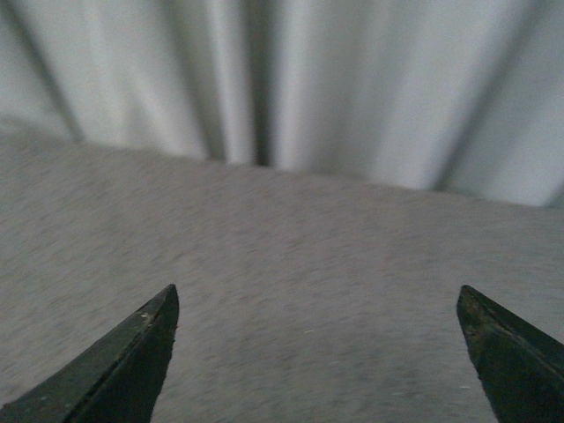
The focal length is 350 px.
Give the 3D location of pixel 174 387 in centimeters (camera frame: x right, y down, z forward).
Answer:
(-7.4, 11.7, 23.8)

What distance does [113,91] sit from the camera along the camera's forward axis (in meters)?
0.329

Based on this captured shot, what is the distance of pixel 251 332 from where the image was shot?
270 mm

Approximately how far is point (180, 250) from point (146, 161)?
5.78 inches

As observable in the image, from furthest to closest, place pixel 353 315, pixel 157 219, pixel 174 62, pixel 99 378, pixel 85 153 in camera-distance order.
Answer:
pixel 85 153, pixel 157 219, pixel 174 62, pixel 353 315, pixel 99 378

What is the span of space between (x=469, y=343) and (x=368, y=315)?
7.82 inches

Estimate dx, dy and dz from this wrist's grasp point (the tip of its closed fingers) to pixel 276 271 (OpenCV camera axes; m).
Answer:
(-0.013, 0.027, 0.213)

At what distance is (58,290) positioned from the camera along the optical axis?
0.944ft

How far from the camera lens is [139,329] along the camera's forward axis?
0.252ft

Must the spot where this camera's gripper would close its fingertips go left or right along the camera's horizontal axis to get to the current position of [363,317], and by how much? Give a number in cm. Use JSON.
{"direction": "right", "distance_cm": 5.8}

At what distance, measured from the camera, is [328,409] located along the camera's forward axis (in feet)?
0.764

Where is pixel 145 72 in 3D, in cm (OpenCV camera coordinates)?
(-12.7, -13.3, 32.4)

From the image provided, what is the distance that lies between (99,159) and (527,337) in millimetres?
440

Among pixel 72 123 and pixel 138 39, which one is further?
pixel 72 123

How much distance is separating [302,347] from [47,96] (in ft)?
1.127

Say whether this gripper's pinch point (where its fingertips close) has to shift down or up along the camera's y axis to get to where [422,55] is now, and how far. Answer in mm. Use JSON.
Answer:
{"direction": "up", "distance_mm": 160}

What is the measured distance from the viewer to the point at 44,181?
15.08 inches

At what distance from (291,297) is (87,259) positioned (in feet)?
0.607

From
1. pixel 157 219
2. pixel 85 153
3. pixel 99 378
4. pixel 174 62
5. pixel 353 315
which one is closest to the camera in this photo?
pixel 99 378

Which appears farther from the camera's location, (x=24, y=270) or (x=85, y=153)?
(x=85, y=153)

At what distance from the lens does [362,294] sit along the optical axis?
301 millimetres

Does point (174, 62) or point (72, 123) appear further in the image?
point (72, 123)

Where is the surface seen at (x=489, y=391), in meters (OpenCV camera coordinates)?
(0.052, 0.044, 0.087)

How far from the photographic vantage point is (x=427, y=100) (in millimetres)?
338

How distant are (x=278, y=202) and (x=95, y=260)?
18.5 cm

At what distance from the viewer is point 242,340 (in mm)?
264

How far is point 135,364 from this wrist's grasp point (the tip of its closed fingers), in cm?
4.8
